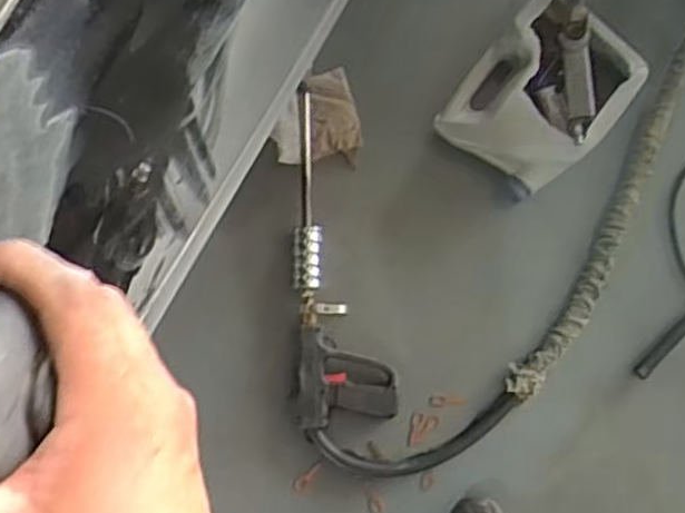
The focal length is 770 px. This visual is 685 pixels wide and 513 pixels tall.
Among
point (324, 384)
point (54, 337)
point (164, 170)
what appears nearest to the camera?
point (54, 337)

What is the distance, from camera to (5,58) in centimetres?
31.5

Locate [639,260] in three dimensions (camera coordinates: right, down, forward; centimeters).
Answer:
(51.7, 0.8, 134.5)

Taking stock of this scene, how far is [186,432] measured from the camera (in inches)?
11.07

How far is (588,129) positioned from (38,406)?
3.834 ft

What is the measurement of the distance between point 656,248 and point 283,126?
68.0 cm

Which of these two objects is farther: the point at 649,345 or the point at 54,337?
the point at 649,345

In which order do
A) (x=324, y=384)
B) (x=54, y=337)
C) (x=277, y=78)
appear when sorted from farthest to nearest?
(x=324, y=384), (x=277, y=78), (x=54, y=337)

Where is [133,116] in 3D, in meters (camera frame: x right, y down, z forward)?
(-0.128, -0.086, 0.469)

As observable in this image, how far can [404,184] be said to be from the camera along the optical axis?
1.334 metres

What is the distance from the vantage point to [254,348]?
1.268 metres

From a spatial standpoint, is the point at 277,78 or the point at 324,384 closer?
the point at 277,78

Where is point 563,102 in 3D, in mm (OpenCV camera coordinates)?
(376, -262, 1317)

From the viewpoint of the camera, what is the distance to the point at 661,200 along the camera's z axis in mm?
1369

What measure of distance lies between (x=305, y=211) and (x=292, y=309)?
0.550 feet

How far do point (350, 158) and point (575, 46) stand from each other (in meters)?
0.429

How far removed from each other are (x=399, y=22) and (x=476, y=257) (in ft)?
1.388

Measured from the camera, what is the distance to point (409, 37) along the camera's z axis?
1.314 m

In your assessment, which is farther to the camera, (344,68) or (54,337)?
(344,68)

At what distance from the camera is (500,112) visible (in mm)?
1274

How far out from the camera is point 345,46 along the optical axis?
1.341 m

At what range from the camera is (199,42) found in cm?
50.1

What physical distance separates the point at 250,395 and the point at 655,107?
0.865m
